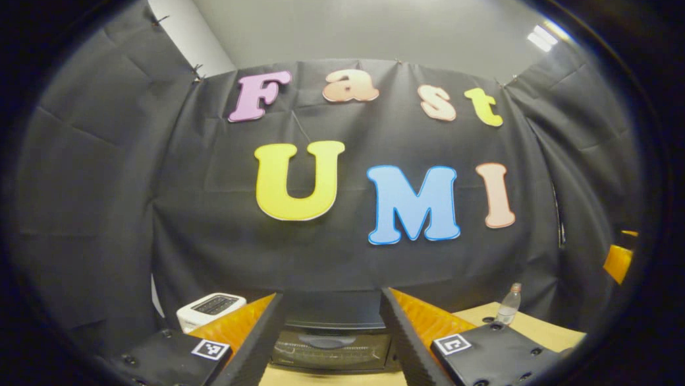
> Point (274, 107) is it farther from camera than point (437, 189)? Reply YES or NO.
YES
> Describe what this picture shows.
A wide-angle view from a gripper shows colorful letters spelling "Fast UMI" on a black cloth backdrop, with a dark oven-like appliance, a white device and a clear bottle below.
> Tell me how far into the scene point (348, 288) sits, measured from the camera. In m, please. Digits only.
0.676
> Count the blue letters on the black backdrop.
One blue letter.
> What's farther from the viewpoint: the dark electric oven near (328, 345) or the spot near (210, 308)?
spot near (210, 308)
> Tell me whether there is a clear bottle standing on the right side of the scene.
Yes, a clear bottle is standing on the right side.
